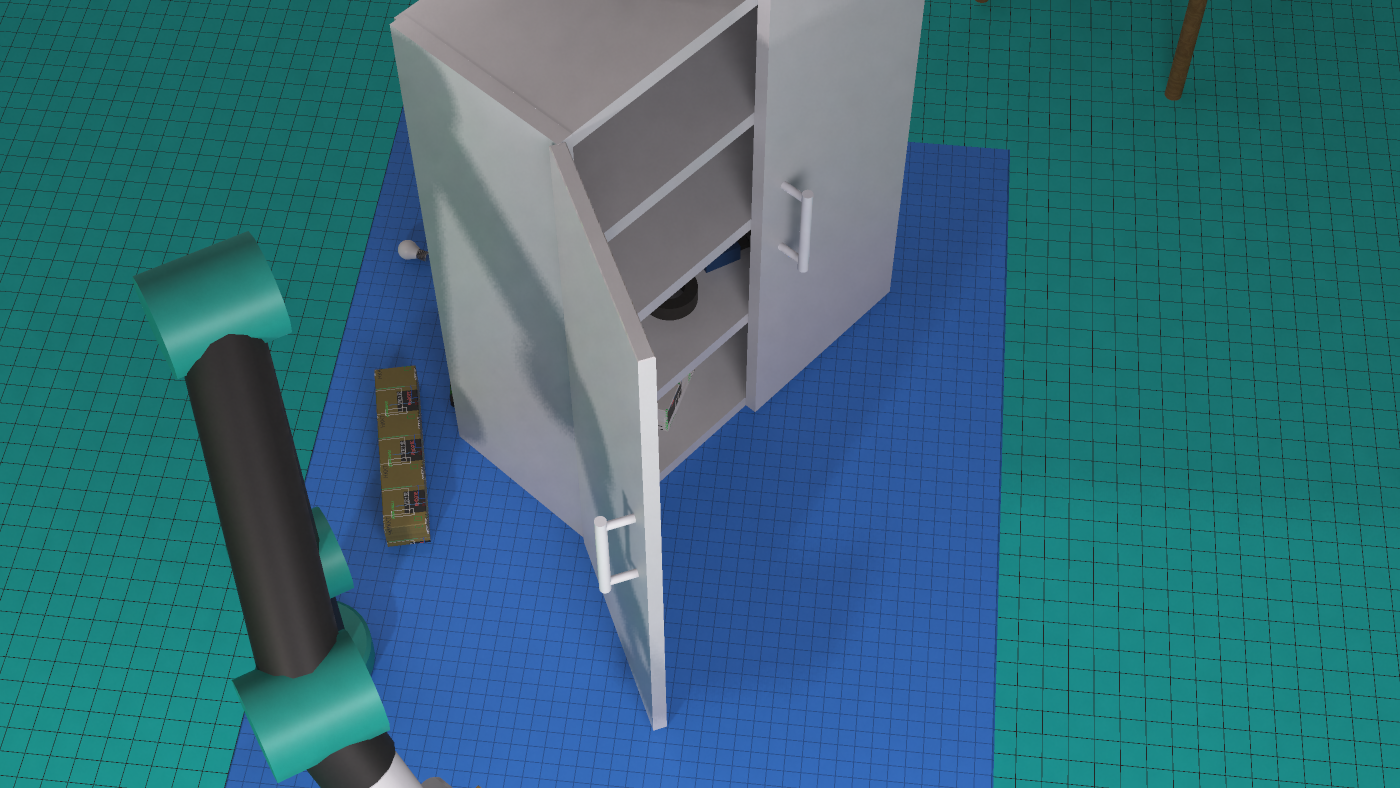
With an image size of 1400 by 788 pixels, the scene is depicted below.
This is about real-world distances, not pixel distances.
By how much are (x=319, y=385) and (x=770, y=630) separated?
122.5 cm

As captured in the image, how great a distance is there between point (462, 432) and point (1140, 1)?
1.847 metres

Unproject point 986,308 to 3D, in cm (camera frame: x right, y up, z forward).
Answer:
(32.1, 9.6, 230.1)

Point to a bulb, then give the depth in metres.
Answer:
[412,251], 2.326 metres

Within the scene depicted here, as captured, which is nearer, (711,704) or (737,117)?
(737,117)

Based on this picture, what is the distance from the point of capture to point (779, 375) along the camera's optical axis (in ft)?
7.243

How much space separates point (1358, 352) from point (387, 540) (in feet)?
5.482

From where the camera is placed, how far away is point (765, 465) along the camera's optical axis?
7.146 ft

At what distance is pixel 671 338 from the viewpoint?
2.071 metres

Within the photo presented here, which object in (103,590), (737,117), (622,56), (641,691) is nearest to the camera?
(622,56)

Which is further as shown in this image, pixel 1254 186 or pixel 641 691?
pixel 1254 186

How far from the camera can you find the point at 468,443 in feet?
7.200

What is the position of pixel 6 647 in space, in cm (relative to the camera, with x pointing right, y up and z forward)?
(-95.3, -34.8, 281.8)

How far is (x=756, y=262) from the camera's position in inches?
79.25

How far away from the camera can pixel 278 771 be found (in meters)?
1.498

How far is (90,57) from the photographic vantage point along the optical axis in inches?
136.75

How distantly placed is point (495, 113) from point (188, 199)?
5.735 feet

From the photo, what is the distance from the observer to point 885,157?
209.0 centimetres
